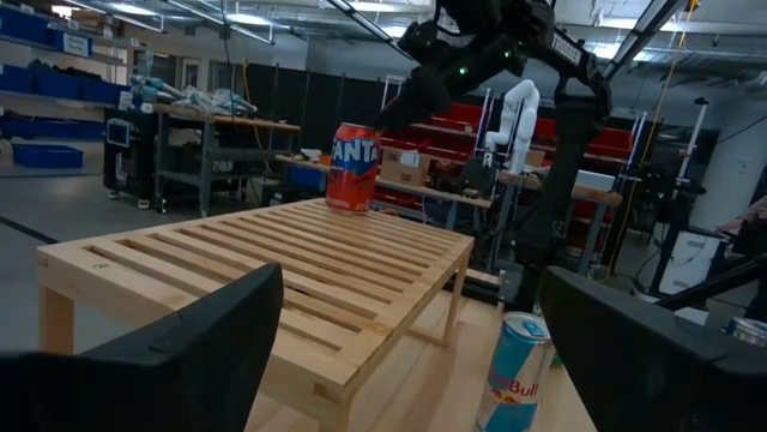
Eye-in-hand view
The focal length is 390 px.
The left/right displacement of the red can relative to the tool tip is 4.9 centimetres to the left.
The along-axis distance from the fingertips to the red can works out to 41.8 centimetres.
